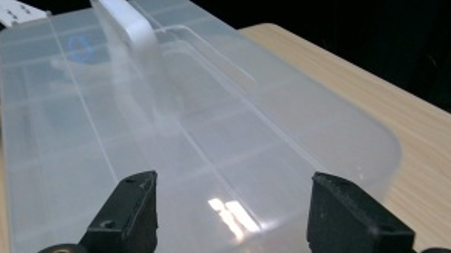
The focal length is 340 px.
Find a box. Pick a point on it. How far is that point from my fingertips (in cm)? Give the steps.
Where the fingertips would meet: at (227, 190), depth ≈ 11.2 cm
Box: at (243, 127), depth ≈ 18.8 cm
Forward = object depth − fingertip depth = 18.8 − 11.2 = 7.6 cm
Right of the fingertips ≈ 1.5 cm
Down from the fingertips ≈ -3.1 cm
Distance = √(forward² + right² + down²) = √(7.6² + 1.5² + (-3.1)²) = 8.3 cm
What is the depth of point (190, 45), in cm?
26.7
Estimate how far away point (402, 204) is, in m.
0.355
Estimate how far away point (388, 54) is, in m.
1.336
